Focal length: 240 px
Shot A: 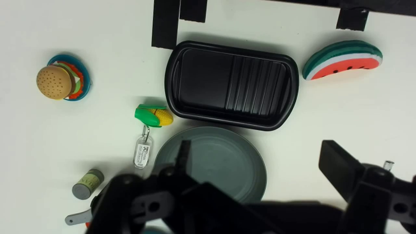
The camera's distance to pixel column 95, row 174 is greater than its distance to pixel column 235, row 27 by 0.123 meters.
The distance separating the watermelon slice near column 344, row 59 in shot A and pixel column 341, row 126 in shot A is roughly 0.159 meters.
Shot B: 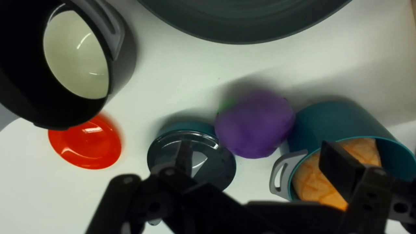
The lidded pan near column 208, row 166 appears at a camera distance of 0.279 meters.
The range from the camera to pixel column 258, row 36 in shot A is 0.450 meters.
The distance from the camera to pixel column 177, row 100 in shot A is 0.501 meters.
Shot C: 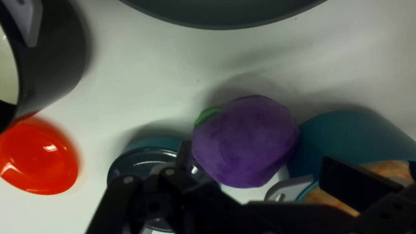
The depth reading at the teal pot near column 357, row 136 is 0.165 meters.
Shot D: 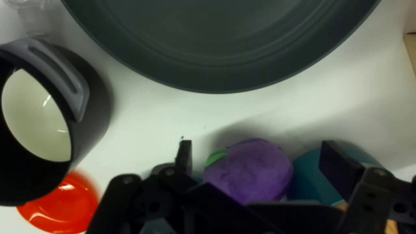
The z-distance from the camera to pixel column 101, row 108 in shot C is 0.224 meters.
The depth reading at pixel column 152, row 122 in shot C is 0.226 meters.
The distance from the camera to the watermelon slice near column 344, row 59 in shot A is 0.398 meters.
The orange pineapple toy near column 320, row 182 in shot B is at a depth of 0.206 meters.
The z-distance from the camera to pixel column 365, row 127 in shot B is 0.215 meters.
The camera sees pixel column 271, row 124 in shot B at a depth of 0.227 meters.
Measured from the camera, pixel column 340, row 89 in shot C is 0.197 meters away.
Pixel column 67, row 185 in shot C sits 0.259 meters from the camera.
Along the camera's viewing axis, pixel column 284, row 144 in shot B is 0.269 meters out.
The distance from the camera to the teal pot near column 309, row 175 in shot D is 0.212 meters.
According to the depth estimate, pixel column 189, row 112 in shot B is 0.292 meters from the camera.
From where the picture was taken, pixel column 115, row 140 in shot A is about 0.557 meters away.
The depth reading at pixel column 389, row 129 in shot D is 0.235 meters.
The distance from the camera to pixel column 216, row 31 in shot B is 0.217 meters.
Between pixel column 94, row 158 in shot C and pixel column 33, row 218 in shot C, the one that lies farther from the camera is pixel column 33, row 218 in shot C.
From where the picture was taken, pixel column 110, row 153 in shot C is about 0.248 meters away.
